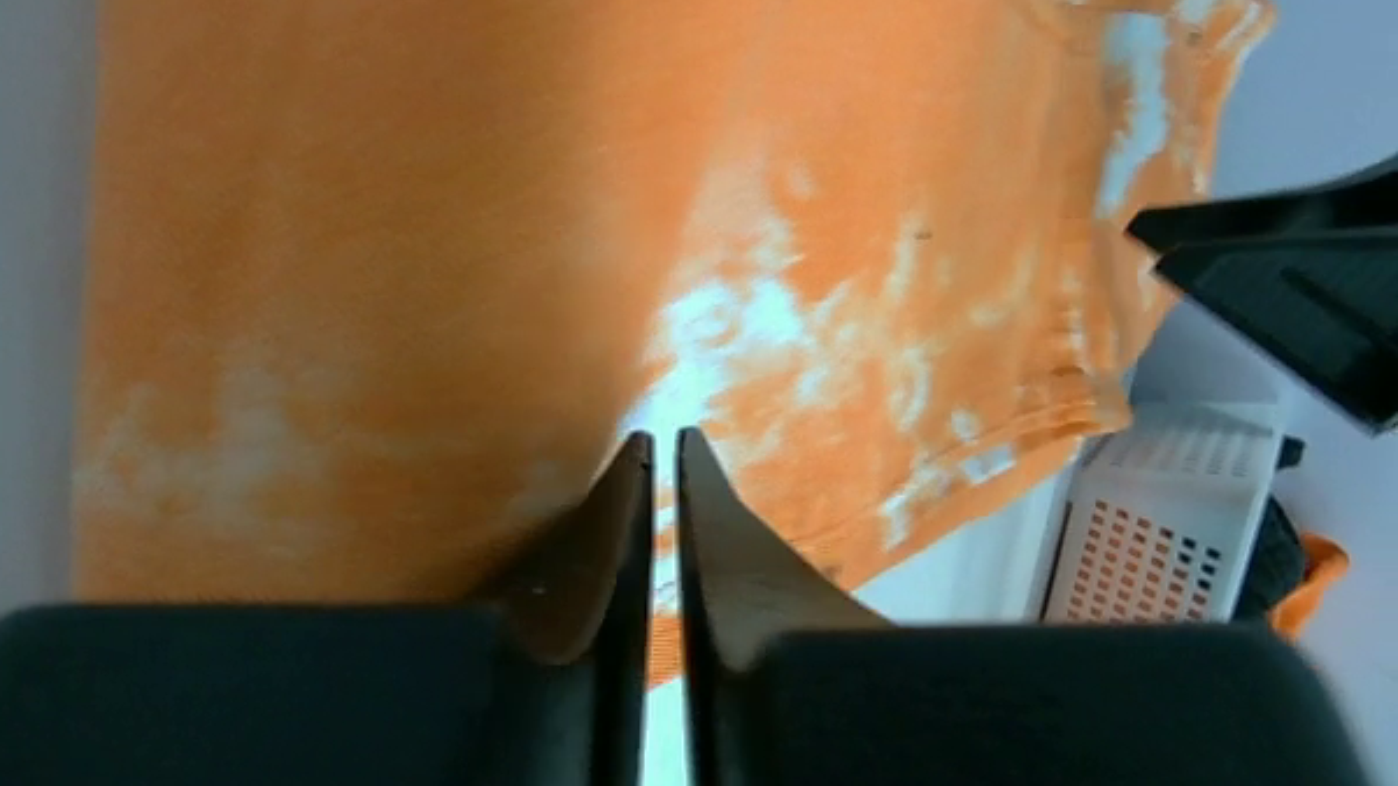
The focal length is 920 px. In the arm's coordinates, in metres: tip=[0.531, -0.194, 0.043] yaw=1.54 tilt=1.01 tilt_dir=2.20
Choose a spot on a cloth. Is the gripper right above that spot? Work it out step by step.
Cloth: pixel (422, 122)
Spot straight below the gripper: (611, 431)
Offset right in the picture ≈ -0.027 m
Offset up in the picture ≈ 0.054 m
Picture right, in the arm's axes = (cos(yaw), sin(yaw)) = (cos(1.54), sin(1.54)) = (0.031, 1.000)
Picture up, in the arm's axes = (-sin(yaw), cos(yaw)) = (-1.000, 0.031)
Move = offset right × picture right + offset up × picture up = -0.027 × (0.031, 1.000) + 0.054 × (-1.000, 0.031) = (-0.055, -0.025) m
Target = tip + move = (0.531, -0.194) + (-0.055, -0.025) = (0.476, -0.219) m
Distance to move = √((-0.055)² + (-0.025)²) = 0.060 m
Lined up (within 0.02 m)? 0.060 ≥ 0.02, so no
